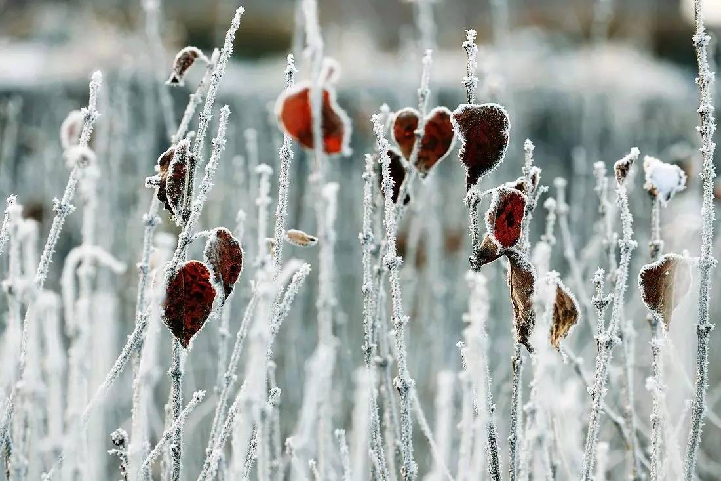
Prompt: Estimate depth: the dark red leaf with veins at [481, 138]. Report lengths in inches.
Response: around 21.5 in

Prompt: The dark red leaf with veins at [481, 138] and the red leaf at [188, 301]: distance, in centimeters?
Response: around 15.8 cm

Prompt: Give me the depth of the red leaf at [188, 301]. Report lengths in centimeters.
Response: around 54.7 cm

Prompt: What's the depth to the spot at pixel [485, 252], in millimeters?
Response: around 540 mm

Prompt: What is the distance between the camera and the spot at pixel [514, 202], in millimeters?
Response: around 537 mm

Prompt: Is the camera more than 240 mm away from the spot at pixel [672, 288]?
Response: yes

